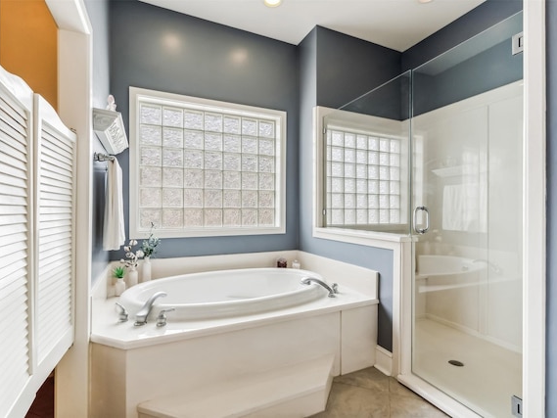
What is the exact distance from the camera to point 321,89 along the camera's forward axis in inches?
116

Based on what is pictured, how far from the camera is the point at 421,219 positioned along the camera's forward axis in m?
2.30

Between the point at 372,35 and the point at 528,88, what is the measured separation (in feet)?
7.11

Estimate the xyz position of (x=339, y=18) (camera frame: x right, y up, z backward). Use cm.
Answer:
(57, 178, -274)

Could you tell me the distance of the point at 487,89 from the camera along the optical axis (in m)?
2.17

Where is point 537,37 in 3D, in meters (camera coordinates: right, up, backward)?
(1.08, 0.72, -1.22)

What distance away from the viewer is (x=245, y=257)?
118 inches

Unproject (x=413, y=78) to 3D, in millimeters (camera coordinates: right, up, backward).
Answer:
(1098, 1058, -2385)

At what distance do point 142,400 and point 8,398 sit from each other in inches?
31.3

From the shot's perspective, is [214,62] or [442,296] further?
[214,62]

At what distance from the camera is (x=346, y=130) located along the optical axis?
9.52 ft

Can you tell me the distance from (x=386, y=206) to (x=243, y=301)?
1.62 m

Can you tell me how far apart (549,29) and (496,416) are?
1892 millimetres

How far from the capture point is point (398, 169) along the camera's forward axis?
2649mm

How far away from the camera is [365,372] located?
6.85 ft

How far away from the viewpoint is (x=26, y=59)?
1556 mm

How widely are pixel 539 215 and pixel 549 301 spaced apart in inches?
13.9

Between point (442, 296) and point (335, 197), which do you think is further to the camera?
point (335, 197)

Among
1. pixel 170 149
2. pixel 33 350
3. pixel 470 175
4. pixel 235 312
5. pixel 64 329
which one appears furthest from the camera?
pixel 170 149

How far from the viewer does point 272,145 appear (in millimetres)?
3217

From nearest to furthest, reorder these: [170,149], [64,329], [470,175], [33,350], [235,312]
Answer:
[33,350] → [64,329] → [235,312] → [470,175] → [170,149]

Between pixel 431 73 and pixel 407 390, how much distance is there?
235cm
